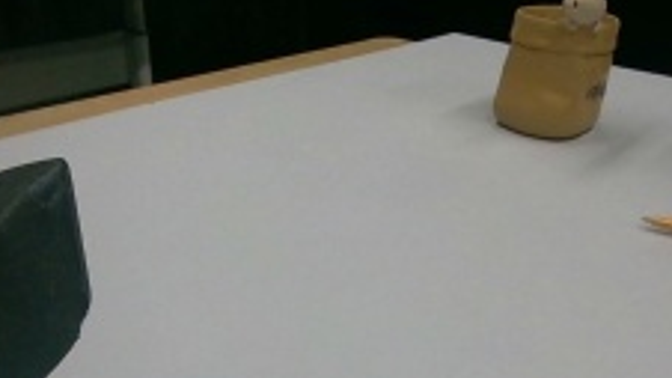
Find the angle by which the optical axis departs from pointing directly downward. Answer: 66°
